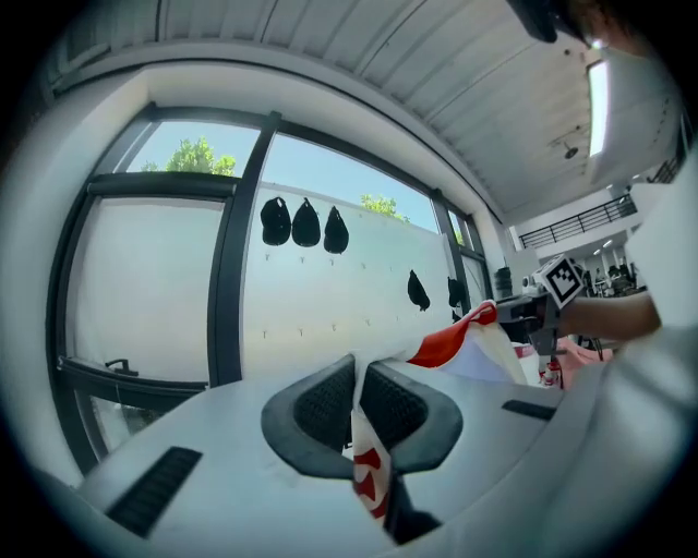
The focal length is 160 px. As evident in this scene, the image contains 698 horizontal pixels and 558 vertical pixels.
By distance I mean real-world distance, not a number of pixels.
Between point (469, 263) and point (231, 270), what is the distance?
2135 mm

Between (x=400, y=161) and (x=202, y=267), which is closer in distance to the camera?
(x=202, y=267)

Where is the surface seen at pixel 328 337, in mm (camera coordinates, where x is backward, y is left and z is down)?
(-766, 120, 289)

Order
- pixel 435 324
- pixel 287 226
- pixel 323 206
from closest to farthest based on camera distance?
1. pixel 287 226
2. pixel 323 206
3. pixel 435 324

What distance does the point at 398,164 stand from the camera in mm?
1259

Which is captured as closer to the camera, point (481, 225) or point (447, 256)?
point (447, 256)

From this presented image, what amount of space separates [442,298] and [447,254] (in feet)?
1.503

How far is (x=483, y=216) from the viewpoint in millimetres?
1959

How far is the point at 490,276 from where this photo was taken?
1.873 m

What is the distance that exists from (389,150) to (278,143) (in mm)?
837

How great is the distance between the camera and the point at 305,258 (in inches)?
31.11

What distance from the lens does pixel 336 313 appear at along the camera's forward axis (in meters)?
0.806

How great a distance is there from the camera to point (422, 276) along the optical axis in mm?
1185

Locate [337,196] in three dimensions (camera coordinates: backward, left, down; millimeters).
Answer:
(-1007, 105, -530)

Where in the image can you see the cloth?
[369, 463]

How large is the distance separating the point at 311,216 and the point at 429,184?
4.555 feet

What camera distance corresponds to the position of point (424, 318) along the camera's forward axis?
3.617 ft

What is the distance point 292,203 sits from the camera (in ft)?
2.621
